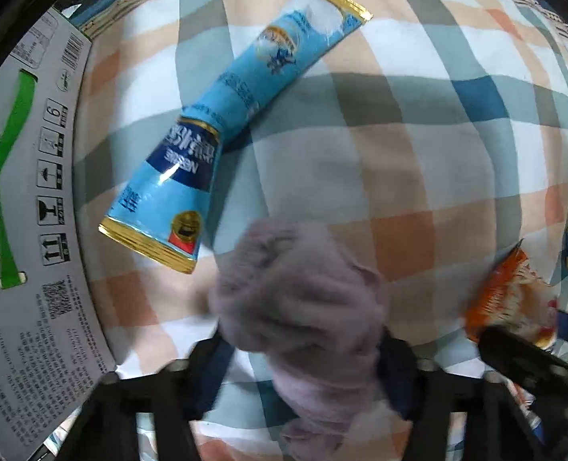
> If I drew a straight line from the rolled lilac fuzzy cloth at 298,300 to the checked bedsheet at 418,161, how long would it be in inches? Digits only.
3.2
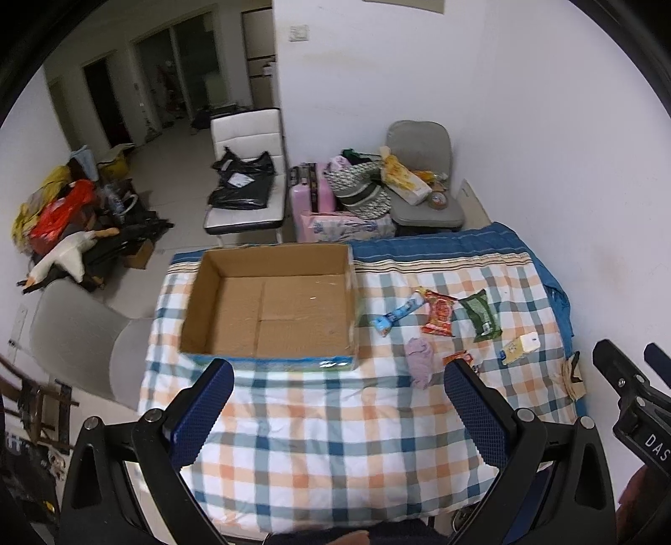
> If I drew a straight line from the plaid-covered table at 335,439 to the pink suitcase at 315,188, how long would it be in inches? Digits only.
44.6
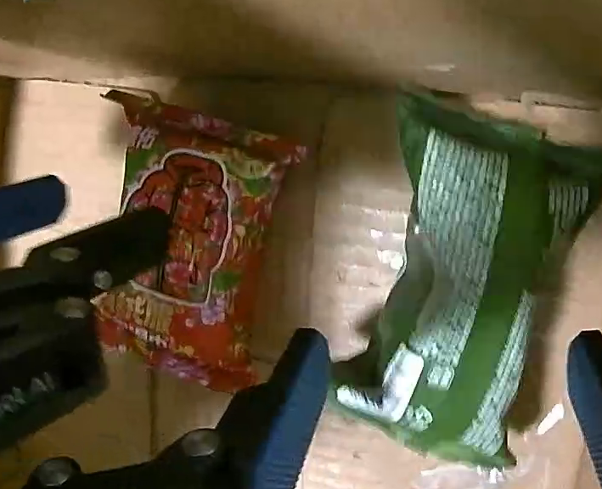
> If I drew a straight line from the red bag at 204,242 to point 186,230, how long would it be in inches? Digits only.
0.3
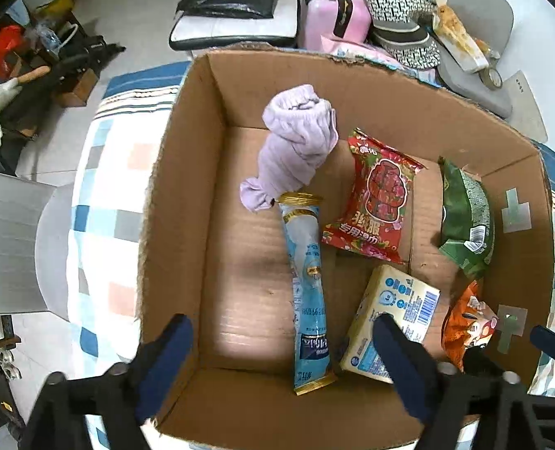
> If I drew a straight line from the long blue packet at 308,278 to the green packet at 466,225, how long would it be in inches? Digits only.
6.7
